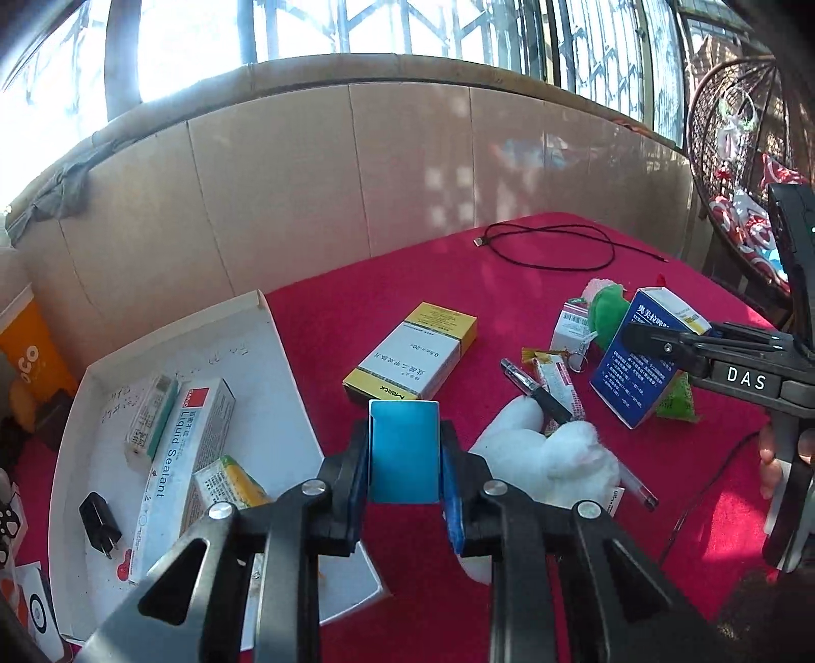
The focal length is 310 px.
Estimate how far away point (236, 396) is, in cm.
24.5
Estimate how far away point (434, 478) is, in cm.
10.1
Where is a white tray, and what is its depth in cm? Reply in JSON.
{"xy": [284, 387], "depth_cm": 25.0}
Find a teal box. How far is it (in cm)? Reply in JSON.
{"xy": [403, 449], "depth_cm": 10.3}
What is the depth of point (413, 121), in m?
0.35
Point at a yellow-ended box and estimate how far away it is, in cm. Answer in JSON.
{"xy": [412, 365], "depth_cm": 23.1}
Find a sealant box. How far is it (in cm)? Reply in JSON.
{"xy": [193, 449], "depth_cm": 16.7}
